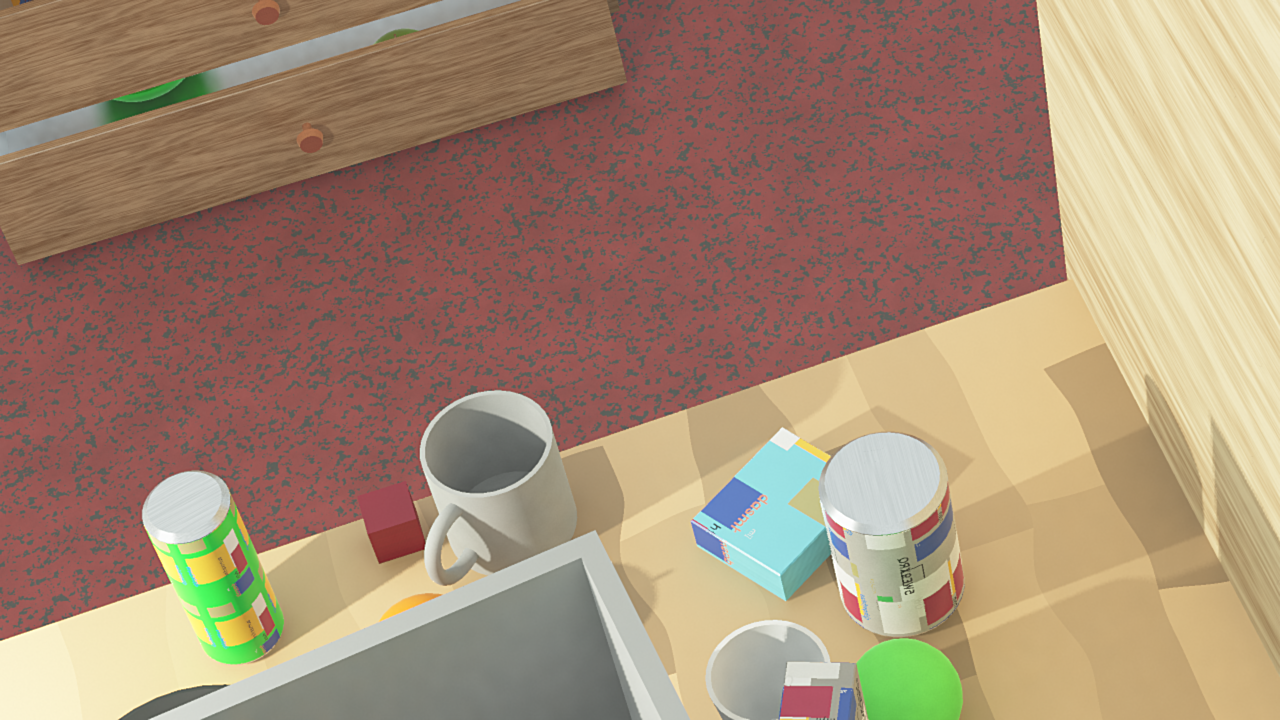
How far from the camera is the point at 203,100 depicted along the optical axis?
340.1cm

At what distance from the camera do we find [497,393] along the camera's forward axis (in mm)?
2028

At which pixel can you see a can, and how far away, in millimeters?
(213, 567), 1954 millimeters

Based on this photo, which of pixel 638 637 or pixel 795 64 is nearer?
pixel 638 637

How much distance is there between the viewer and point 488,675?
1802 mm

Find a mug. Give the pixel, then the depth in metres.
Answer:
(487, 462), 2.076 metres

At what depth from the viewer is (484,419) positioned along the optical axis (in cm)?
204.6

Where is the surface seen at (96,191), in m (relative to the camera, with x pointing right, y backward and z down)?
(-0.563, -3.453, -0.174)

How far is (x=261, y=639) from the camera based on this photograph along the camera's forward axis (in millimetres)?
2019

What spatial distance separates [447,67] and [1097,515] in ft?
5.165

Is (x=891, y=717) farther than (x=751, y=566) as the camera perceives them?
No

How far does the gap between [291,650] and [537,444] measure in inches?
7.71

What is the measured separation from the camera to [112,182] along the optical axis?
3449 millimetres

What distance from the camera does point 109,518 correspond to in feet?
10.764

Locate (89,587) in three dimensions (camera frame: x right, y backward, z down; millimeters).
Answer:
(-533, -3230, 220)

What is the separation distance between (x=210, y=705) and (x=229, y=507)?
0.224 meters

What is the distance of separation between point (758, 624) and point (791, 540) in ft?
0.368

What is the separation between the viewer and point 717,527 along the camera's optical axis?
6.572ft

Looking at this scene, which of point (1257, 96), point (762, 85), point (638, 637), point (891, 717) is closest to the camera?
point (1257, 96)
